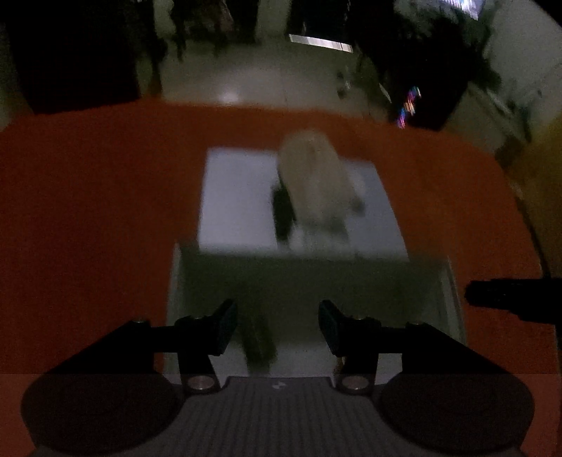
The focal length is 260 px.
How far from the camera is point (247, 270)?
0.338 m

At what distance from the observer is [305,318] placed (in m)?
0.374

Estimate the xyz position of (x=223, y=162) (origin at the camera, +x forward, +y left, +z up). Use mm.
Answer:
(468, 99, 147)

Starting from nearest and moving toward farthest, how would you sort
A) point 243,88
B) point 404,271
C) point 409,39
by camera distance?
1. point 404,271
2. point 409,39
3. point 243,88

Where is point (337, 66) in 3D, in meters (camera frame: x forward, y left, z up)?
(1.943, -0.551, 1.581)

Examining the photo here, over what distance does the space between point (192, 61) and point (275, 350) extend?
230.6cm

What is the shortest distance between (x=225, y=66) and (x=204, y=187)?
72.66 inches

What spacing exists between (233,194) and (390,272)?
281 millimetres

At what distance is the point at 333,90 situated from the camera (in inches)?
65.30

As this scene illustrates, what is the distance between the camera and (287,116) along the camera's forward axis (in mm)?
620

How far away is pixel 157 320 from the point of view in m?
0.337

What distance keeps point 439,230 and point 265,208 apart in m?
0.395

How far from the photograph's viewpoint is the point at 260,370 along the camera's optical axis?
33.0 cm

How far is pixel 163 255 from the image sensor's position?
389 mm

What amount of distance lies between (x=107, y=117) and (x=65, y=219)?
0.338 meters

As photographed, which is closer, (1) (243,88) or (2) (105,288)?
(2) (105,288)

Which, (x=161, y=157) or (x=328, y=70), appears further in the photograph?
(x=328, y=70)

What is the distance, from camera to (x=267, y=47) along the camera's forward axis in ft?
6.645

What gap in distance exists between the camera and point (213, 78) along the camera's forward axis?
63.12 inches

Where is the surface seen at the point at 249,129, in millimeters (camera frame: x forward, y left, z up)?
(572, 64, 262)

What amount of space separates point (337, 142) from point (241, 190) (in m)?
0.296

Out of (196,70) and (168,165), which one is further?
(196,70)

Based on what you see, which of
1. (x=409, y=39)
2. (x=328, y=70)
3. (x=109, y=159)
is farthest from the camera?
(x=328, y=70)
